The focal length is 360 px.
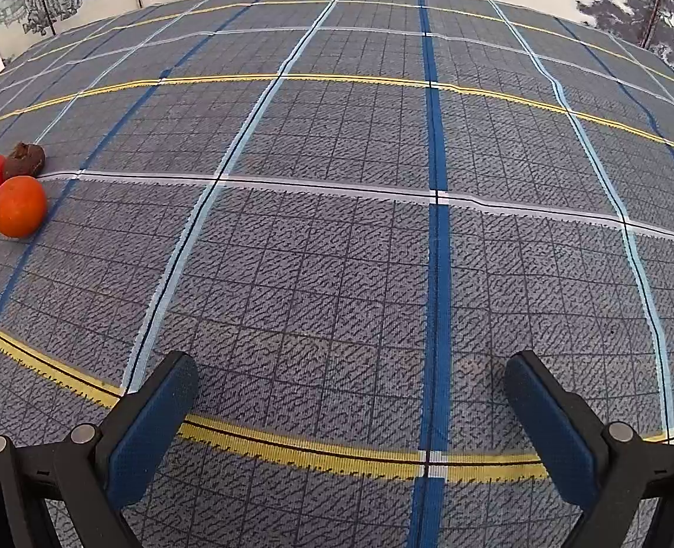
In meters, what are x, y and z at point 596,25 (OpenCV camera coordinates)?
(0.553, -0.522, 0.484)

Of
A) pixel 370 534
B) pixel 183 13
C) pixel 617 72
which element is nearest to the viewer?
pixel 370 534

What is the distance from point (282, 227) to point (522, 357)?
0.340ft

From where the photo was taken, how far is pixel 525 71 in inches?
9.25

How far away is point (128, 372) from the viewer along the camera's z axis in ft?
0.377

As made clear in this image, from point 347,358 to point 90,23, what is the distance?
782 millimetres

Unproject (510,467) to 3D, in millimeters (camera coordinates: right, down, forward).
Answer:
(53, 62, 93)

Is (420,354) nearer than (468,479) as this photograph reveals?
No

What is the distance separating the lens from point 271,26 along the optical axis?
293mm

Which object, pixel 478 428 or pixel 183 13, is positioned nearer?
pixel 478 428

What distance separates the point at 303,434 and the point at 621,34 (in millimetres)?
905

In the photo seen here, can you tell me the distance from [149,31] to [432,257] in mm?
452

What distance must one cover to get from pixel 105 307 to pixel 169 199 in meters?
0.062

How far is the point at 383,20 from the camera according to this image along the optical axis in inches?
11.50

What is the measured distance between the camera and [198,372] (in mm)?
115

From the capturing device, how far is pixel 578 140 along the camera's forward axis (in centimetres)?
18.3

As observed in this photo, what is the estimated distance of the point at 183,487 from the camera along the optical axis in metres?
0.094

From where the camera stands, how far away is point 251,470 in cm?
9.8

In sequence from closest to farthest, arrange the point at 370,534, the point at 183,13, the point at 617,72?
1. the point at 370,534
2. the point at 617,72
3. the point at 183,13

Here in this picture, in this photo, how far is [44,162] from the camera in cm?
19.2

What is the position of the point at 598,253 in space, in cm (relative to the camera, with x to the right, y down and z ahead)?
(12.0, -0.8, 13.6)

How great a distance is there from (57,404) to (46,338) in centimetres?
3.3

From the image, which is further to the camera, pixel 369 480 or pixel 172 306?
pixel 172 306
